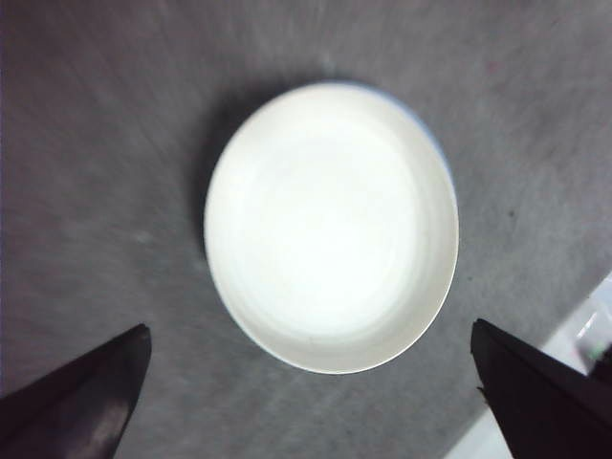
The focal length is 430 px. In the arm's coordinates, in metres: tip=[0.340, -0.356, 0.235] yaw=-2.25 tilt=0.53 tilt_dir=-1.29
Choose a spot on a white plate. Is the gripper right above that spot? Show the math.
White plate: at (332, 224)
Spot straight below the gripper: (230, 291)
Error right in the image ≈ 0.082 m
Error up in the image ≈ 0.050 m
Image right, in the arm's axes = (cos(yaw), sin(yaw)) = (cos(-2.25), sin(-2.25)) = (-0.628, -0.778)
Image up, in the arm's axes = (-sin(yaw), cos(yaw)) = (0.778, -0.628)
Move = error right · image right + error up · image up = 0.082 · (-0.628, -0.778) + 0.050 · (0.778, -0.628) = (-0.013, -0.095) m
Target = tip + move = (0.340, -0.356) + (-0.013, -0.095) = (0.327, -0.451) m
Distance to move = √((-0.013)² + (-0.095)²) = 0.096 m
Lined up (within 0.02 m)? 0.096 ≥ 0.02, so no
